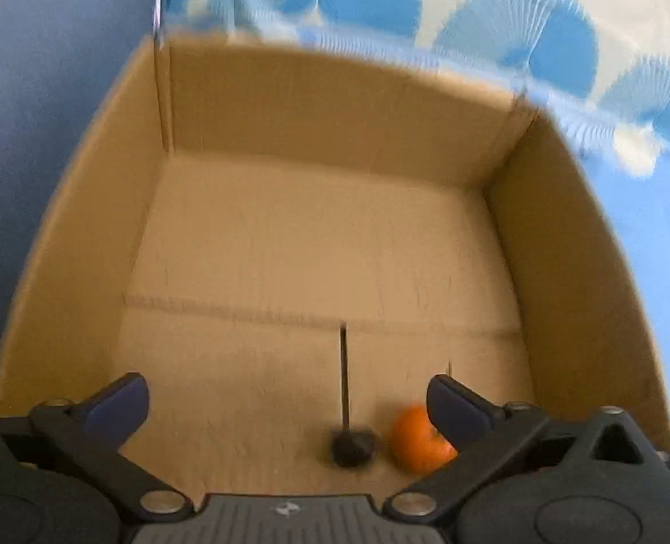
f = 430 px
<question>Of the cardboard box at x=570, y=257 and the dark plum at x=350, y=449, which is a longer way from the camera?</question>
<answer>cardboard box</answer>
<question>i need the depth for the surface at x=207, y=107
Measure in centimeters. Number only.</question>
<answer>27.1</answer>
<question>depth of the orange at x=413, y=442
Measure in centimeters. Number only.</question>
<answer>20.0</answer>
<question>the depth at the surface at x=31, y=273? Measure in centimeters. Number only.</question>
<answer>12.5</answer>
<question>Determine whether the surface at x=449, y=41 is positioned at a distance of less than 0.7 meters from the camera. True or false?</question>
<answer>True</answer>
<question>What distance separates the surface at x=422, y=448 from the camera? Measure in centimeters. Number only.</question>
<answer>19.8</answer>
